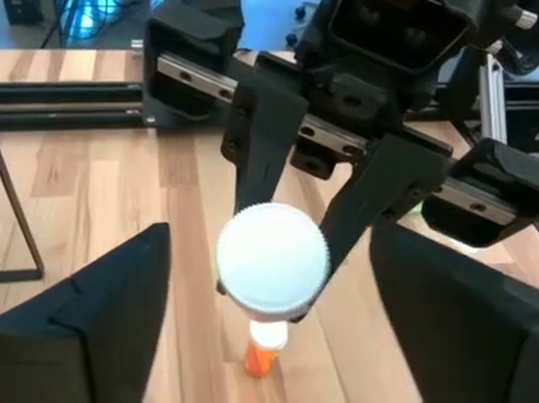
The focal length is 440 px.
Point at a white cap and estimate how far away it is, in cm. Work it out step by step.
Location: (269, 257)
Edges: (236, 303), (307, 216)
Size in pixels = √((307 − 236)² + (303 − 216)²) = 112 px
Real size ≈ 2.6 cm
Distance = focal length × real size / size in pixels = 440 × 2.6 / 112 = 10.2 cm
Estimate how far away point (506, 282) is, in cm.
7.1
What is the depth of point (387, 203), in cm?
16.6
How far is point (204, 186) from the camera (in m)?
0.479
